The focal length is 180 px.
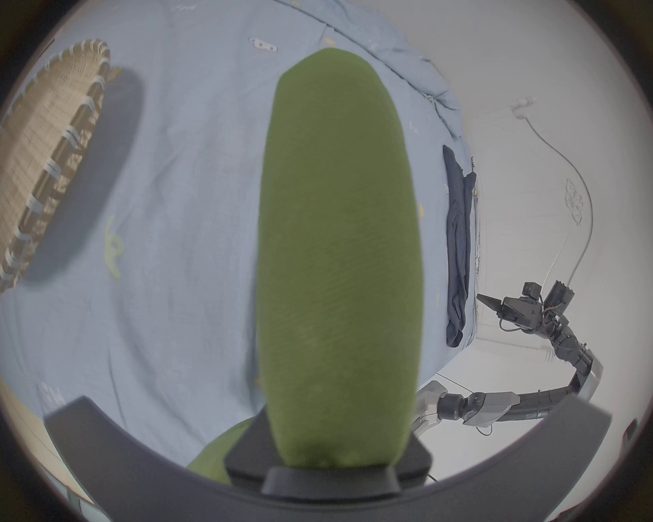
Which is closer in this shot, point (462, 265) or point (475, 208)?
point (462, 265)

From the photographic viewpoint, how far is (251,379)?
17.2 centimetres

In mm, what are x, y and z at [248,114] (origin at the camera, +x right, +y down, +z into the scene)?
(-95, -178, 162)

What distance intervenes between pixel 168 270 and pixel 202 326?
6.4cm

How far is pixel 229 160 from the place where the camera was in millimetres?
157

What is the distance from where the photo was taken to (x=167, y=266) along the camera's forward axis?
129mm

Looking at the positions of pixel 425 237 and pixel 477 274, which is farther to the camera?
pixel 477 274

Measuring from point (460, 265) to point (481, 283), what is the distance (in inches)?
15.96

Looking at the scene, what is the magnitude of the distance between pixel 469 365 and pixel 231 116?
1.077 meters

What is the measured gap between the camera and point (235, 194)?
0.163 metres

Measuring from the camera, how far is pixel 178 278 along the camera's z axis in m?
0.135

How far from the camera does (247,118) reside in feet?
0.530

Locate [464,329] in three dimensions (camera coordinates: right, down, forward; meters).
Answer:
(0.607, 0.300, 0.620)

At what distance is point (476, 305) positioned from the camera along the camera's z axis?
68.9 centimetres

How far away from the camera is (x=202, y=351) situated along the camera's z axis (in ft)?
0.474

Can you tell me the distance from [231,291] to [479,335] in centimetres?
106.6

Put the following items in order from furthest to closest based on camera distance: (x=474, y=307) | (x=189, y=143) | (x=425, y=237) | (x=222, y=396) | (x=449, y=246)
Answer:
(x=474, y=307)
(x=449, y=246)
(x=425, y=237)
(x=222, y=396)
(x=189, y=143)

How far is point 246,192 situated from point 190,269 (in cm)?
9.6

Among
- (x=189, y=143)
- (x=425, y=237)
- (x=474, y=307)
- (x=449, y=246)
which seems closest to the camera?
(x=189, y=143)

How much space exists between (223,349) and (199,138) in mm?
226

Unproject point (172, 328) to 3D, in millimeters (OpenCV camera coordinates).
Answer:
(-150, 65, 129)

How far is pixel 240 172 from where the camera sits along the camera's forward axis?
0.164 meters
